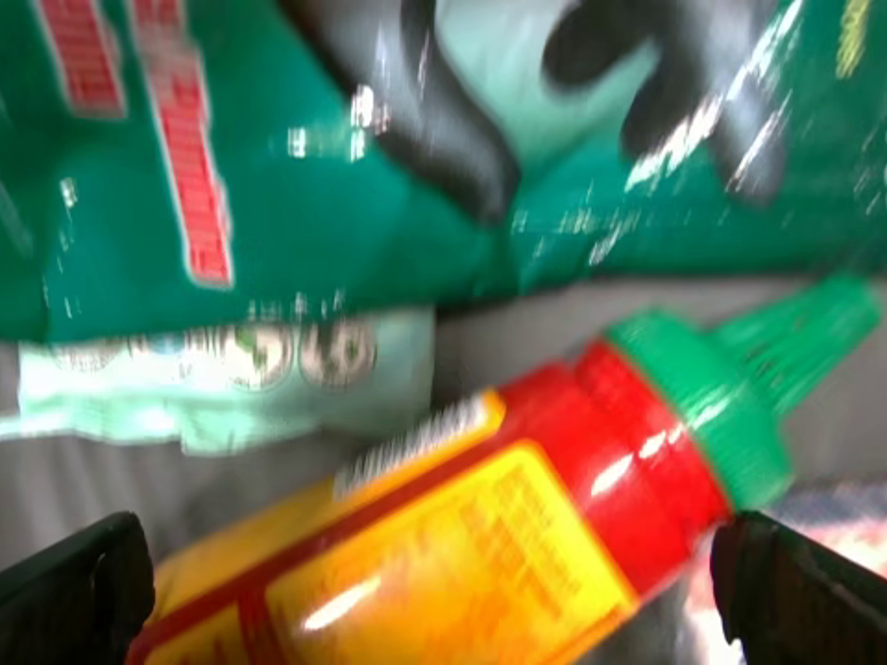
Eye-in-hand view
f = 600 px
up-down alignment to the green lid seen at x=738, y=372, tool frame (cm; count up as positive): 2
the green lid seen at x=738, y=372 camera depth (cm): 10
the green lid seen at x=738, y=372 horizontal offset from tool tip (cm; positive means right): 5
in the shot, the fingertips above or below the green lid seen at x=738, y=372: below
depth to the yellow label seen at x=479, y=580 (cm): 9
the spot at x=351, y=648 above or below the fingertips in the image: below
